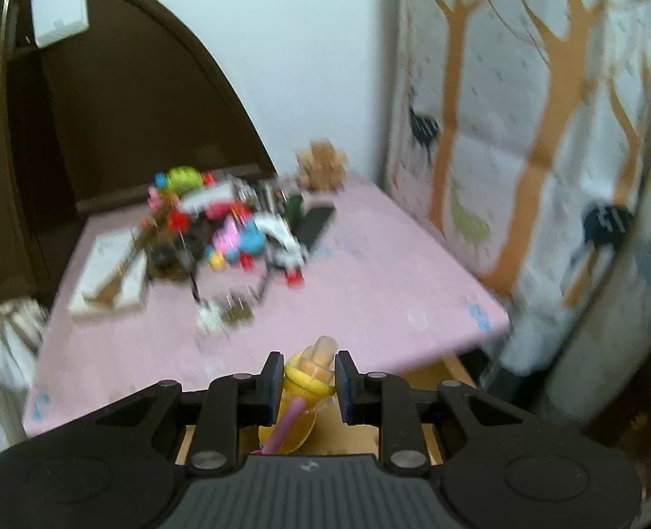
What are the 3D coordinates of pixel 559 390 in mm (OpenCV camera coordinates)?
(299, 154, 335)

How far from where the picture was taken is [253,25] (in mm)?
397

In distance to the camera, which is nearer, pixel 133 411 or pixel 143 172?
pixel 133 411

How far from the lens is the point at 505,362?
0.364m

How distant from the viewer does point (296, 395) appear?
0.120m

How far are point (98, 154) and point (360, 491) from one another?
52.9cm

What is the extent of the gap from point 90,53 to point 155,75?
10.7 centimetres

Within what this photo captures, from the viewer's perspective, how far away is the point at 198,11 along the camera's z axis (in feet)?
1.158

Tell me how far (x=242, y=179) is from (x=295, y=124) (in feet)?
0.411

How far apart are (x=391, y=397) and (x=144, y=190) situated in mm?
502

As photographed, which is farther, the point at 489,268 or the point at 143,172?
the point at 143,172

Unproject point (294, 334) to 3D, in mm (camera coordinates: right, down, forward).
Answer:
(-26, 60, 286)

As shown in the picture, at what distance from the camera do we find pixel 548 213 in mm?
264

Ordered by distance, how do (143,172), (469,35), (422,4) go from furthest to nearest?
(143,172), (422,4), (469,35)

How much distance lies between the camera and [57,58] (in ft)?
0.954

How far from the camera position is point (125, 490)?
0.139 feet

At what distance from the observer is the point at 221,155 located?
0.482m

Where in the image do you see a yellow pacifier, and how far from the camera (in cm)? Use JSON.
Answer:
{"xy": [309, 374], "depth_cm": 12.4}
